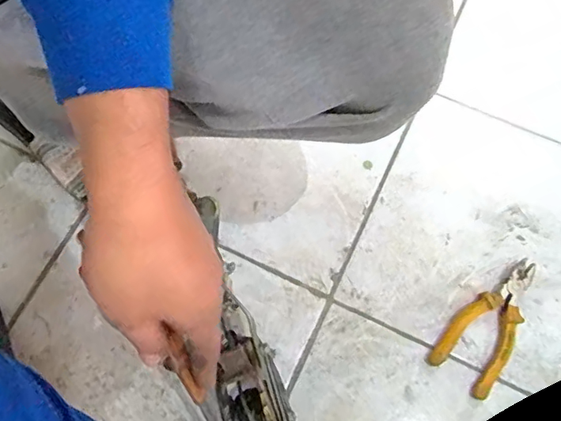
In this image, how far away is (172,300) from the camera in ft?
0.90

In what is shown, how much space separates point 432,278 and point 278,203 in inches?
7.80

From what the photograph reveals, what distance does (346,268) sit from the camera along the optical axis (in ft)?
1.95

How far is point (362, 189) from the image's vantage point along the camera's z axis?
628 mm

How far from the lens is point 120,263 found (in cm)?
26.7

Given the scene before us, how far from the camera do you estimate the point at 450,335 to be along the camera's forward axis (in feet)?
1.84

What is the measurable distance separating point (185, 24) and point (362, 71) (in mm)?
102

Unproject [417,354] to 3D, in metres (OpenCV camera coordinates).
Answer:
(0.149, 0.158, 0.563)

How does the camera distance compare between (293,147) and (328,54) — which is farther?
(293,147)

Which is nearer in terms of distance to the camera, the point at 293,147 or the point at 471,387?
the point at 471,387

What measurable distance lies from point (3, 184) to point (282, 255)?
344 millimetres

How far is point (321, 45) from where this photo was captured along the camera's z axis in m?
0.27

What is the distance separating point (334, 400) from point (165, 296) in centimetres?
33.7

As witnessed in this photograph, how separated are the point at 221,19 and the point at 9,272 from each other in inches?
17.14

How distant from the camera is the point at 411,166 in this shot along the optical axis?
0.64m

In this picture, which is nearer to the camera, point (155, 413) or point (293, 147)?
point (155, 413)

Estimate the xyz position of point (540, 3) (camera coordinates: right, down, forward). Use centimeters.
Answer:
(37.3, -29.7, 73.9)

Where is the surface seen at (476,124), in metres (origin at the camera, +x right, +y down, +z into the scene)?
(0.250, -0.110, 0.658)

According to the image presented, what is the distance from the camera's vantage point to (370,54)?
27.0cm

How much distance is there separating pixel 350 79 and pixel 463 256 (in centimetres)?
39.0

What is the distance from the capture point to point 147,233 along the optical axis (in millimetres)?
259

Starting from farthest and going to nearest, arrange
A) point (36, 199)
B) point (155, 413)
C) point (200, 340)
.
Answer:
point (36, 199), point (155, 413), point (200, 340)

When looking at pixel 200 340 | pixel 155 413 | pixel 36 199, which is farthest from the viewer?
pixel 36 199
